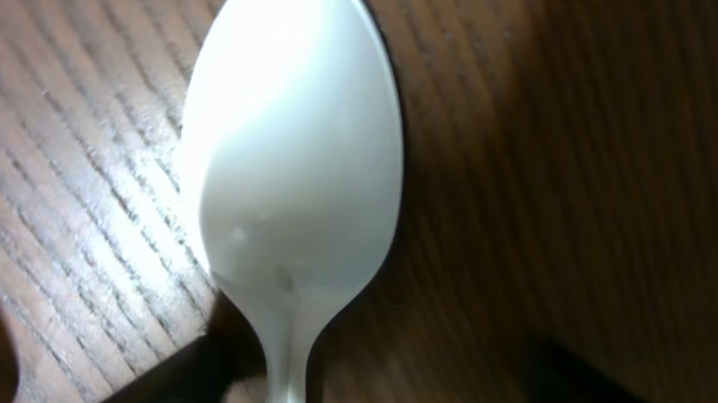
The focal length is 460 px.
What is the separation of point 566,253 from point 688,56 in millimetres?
39

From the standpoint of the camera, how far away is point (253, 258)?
0.285 feet

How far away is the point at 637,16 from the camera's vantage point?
0.07 m

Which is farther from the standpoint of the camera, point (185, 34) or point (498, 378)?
point (498, 378)

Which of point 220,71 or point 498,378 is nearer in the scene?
point 220,71

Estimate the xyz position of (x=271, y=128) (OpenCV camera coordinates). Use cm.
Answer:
(-1.4, -1.2, 7.7)

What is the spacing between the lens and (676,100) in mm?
77

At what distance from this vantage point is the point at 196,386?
8.5 centimetres

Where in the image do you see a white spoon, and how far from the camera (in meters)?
[293,170], 0.080 meters

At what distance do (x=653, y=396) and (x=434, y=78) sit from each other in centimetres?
8.5

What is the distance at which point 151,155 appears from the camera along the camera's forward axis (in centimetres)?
8.2

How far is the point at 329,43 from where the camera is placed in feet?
0.24

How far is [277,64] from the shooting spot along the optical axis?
0.07 metres

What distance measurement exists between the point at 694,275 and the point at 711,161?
0.077ft

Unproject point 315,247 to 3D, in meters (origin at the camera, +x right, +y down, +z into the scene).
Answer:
(-0.008, 0.009, 0.086)

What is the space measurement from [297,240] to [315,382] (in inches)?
1.36

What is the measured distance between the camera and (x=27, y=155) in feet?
0.27

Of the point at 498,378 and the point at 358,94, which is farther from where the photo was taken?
the point at 498,378
